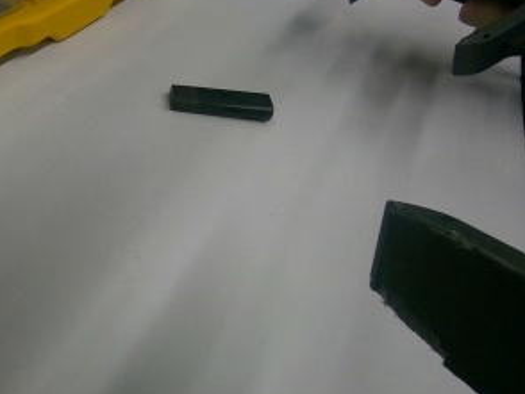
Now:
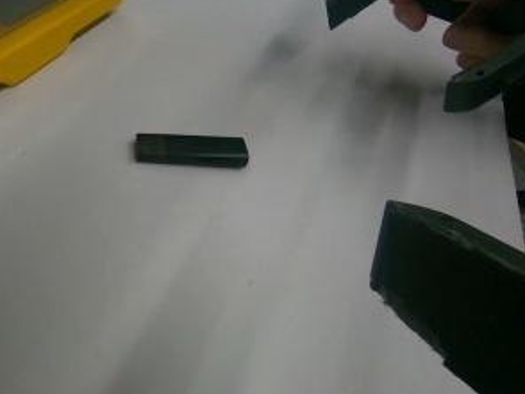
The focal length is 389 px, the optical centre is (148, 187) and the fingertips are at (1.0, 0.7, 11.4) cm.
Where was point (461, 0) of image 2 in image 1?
out of view
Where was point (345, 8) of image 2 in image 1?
out of view
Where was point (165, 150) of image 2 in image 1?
[197, 101]
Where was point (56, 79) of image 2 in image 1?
[97, 38]
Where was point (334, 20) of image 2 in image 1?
out of view
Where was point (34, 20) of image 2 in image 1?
out of view
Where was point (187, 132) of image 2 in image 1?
[218, 86]
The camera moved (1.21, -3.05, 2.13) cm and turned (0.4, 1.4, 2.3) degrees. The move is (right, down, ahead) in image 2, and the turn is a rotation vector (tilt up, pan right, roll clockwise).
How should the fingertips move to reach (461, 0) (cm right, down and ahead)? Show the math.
Same point in image 1: out of view, so can't triangulate
Depth by eye ~ 24.2 cm
Right of the camera ~ 19.7 cm
Down from the camera ~ -11.8 cm
Offset = (right, down, depth) - fingertips = (19.7, -11.8, 24.2) - (1.0, 0.7, 11.4) = (18.7, -12.5, 12.8) cm
Between the fingers? no
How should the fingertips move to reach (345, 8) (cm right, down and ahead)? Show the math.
Same point in image 1: out of view, so can't triangulate
Depth by eye ~ 24.7 cm
Right of the camera ~ 12.6 cm
Down from the camera ~ -11.6 cm
Offset = (right, down, depth) - fingertips = (12.6, -11.6, 24.7) - (1.0, 0.7, 11.4) = (11.6, -12.3, 13.3) cm
Between the fingers? no
